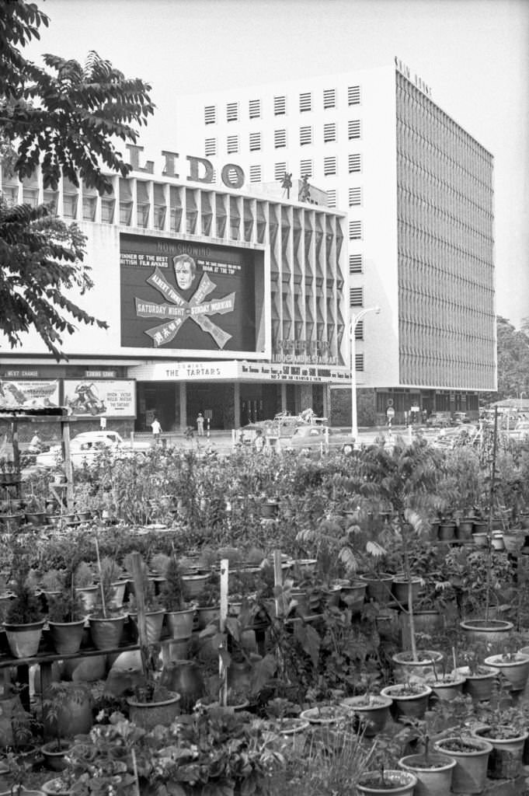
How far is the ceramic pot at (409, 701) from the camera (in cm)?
704.7
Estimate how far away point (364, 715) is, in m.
6.88
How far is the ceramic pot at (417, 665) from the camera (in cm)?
782.4
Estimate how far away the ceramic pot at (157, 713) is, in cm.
668.4
